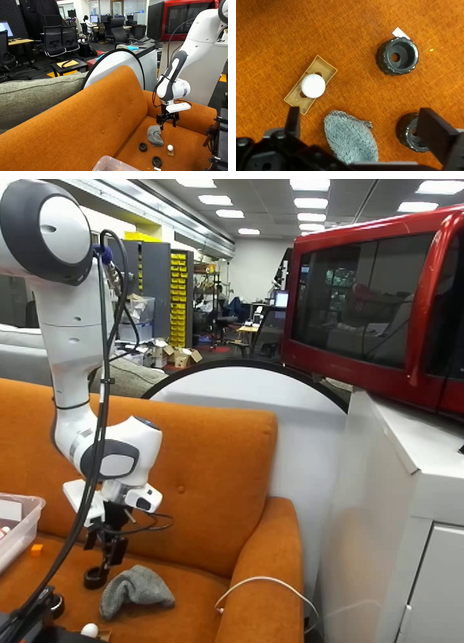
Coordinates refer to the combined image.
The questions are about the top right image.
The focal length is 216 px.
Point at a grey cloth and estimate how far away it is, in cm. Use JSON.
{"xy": [350, 138], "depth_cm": 32.1}
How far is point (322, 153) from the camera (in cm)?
9.3
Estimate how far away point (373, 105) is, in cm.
36.3
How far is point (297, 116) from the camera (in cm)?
14.0
